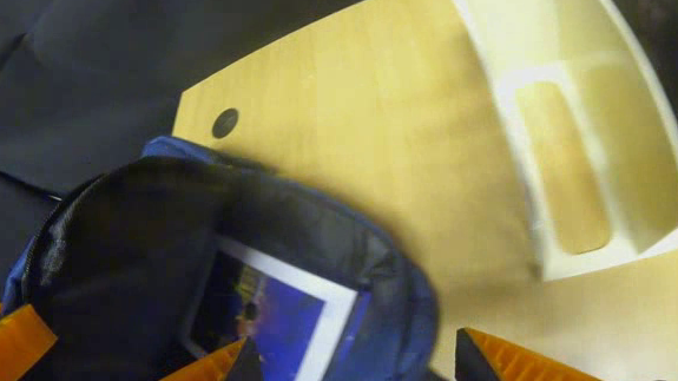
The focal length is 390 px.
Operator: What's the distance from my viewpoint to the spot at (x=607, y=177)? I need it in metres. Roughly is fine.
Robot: 0.26 metres
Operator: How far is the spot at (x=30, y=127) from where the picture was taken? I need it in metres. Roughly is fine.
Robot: 0.50 metres
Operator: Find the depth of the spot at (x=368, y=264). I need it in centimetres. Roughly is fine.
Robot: 31 centimetres
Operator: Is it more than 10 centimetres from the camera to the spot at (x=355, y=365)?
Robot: Yes
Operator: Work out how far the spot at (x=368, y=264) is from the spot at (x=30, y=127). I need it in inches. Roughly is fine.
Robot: 25 inches
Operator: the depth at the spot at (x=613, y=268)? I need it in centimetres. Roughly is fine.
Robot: 24 centimetres
